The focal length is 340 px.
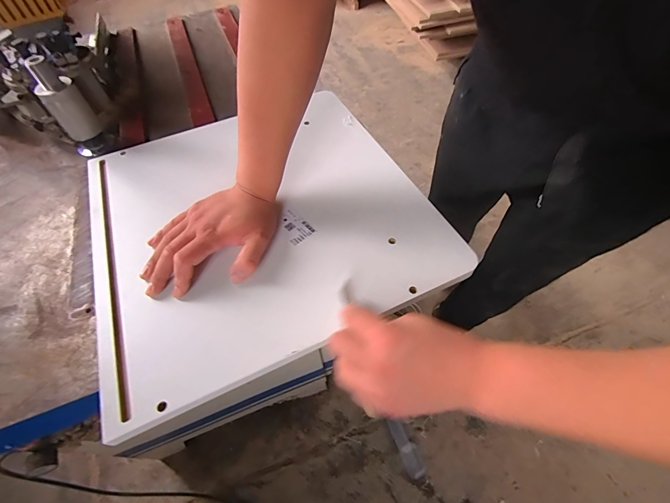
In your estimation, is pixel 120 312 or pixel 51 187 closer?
pixel 120 312

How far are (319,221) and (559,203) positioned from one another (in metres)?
0.36

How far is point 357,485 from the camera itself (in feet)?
3.17

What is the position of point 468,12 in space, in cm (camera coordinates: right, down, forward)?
(70.3, -125.5, 177.6)

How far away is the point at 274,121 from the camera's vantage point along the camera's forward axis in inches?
15.02

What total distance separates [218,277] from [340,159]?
25.9 cm

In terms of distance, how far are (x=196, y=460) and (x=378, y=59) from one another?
97.88 inches

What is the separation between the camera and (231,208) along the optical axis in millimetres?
411

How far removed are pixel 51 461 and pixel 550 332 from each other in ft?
4.39

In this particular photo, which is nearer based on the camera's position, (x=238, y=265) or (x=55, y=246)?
(x=238, y=265)

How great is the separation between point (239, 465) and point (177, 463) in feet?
0.64

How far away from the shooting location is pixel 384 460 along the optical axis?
39.09 inches

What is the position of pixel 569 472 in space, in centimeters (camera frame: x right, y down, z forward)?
(67.3, 63.3, 96.7)

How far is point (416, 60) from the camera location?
221.6 centimetres

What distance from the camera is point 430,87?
6.699 feet

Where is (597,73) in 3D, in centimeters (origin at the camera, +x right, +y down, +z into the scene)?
(21.2, -14.4, 27.3)

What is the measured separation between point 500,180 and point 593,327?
932mm

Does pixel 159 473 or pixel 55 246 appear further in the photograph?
pixel 159 473

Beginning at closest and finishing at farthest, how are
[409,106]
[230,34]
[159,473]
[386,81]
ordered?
1. [230,34]
2. [159,473]
3. [409,106]
4. [386,81]

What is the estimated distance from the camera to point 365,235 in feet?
1.45

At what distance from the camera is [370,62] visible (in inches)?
93.53

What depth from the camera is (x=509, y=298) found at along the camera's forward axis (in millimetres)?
797

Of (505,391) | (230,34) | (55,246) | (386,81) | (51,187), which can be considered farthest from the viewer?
(386,81)
